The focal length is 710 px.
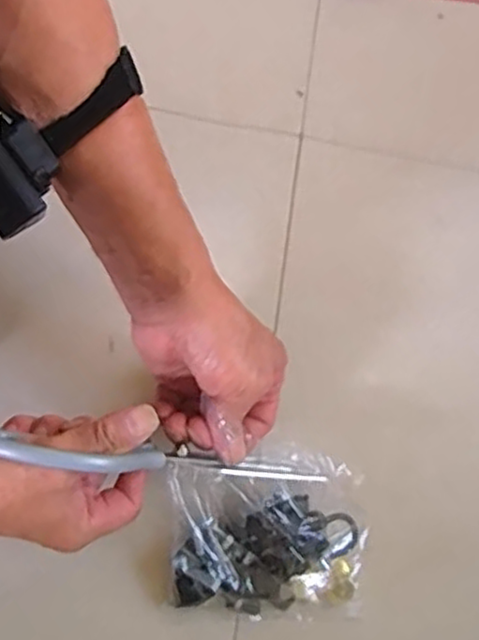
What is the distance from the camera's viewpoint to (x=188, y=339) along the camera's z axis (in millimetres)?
402

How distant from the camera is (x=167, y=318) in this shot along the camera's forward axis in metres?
0.404

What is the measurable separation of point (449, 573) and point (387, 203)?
0.902ft

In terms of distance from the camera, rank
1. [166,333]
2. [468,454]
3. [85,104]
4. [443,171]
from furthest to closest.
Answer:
[443,171] → [468,454] → [166,333] → [85,104]

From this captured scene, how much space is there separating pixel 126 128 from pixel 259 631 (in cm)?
33.2

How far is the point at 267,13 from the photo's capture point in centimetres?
61.4

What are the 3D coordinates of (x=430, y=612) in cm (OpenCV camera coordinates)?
(12.4, 19.5, 50.8)

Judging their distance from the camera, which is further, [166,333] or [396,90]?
[396,90]

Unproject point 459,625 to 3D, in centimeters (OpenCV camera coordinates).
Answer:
(14.3, 20.2, 50.8)

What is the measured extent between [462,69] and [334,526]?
0.399 m

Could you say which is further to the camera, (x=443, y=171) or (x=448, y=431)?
(x=443, y=171)

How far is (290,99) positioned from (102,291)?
0.231 metres

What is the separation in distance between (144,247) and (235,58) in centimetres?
28.2

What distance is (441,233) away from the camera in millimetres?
587

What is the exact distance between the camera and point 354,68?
2.013 ft

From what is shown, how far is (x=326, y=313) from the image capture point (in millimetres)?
549

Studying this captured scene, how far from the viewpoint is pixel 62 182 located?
0.381 m

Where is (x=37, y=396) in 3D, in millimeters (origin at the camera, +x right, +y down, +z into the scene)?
(-145, 54, 493)

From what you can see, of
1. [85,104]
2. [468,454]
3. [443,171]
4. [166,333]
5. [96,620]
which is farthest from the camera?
[443,171]

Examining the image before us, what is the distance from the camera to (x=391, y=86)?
615mm

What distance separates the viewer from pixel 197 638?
1.544 feet

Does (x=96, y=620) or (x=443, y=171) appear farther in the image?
(x=443, y=171)

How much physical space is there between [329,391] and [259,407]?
3.83 inches
